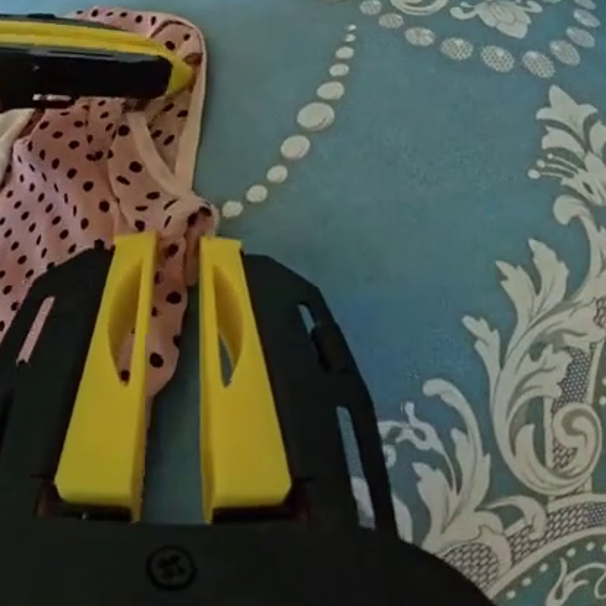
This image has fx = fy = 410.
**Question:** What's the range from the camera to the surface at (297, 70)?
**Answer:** 20.5 cm

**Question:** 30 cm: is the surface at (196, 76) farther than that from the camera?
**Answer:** no

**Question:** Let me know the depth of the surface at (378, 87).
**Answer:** 19.3 cm

